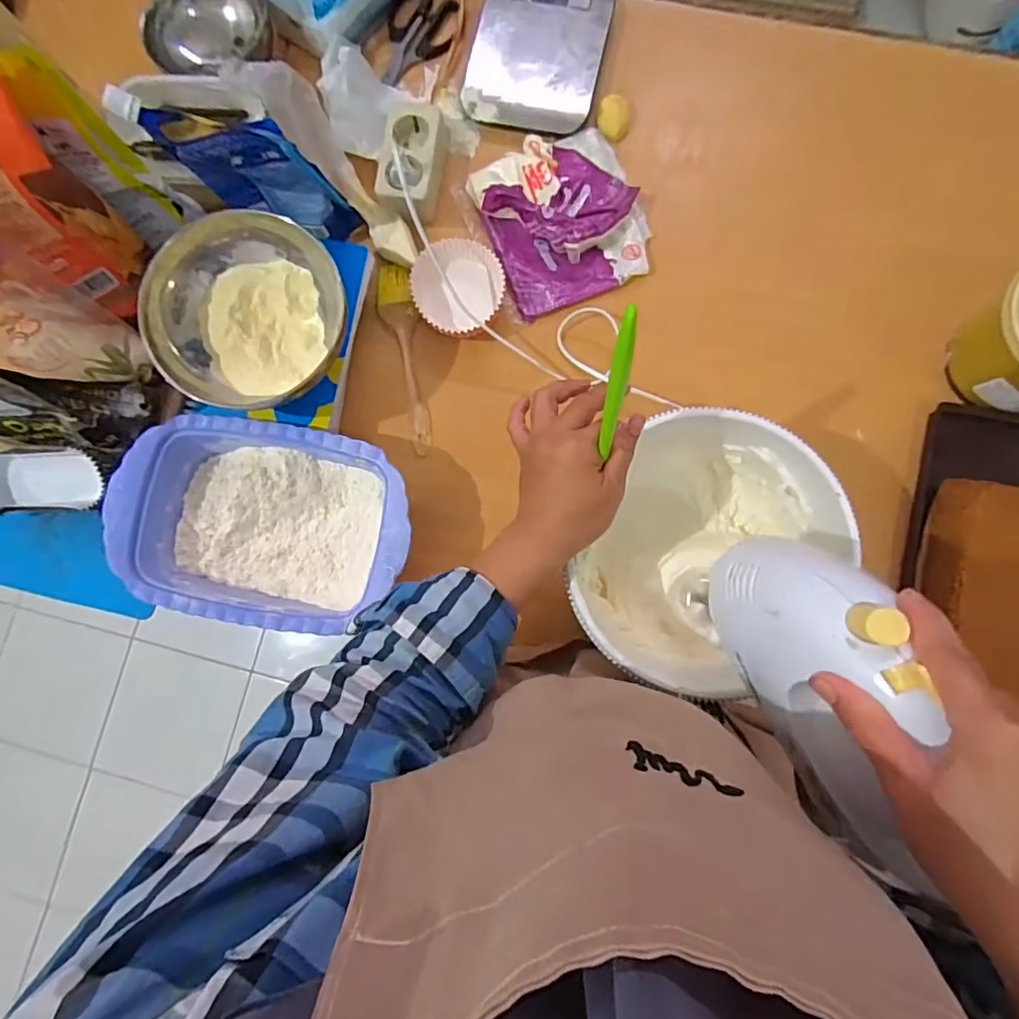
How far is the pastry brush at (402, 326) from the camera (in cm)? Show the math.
Opposite edges: (388, 261), (420, 455)
Real size across the line of sight ≈ 20.4 cm
Size in pixels = √((420 − 388)² + (455 − 261)²) = 197 px
Focal length ≈ 560 px
Depth = focal length × real size / size in pixels = 560 × 20.4 / 197 = 58.0 cm
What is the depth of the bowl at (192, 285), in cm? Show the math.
Opposite edges: (136, 310), (346, 310)
Real size across the line of sight ≈ 18.8 cm
Size in pixels = 346 − 136 = 210 px
Depth = focal length × real size / size in pixels = 560 × 18.8 / 210 = 50.1 cm
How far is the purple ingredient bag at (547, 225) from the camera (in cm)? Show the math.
Opposite edges: (530, 135), (596, 296)
Real size across the line of sight ≈ 17.9 cm
Size in pixels = √((596 − 530)² + (296 − 135)²) = 174 px
Depth = focal length × real size / size in pixels = 560 × 17.9 / 174 = 57.6 cm
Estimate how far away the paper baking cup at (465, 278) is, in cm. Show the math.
Opposite edges: (457, 237), (457, 337)
Real size across the line of sight ≈ 10.0 cm
Size in pixels = 337 − 237 = 100 px
Depth = focal length × real size / size in pixels = 560 × 10.0 / 100 = 56.0 cm
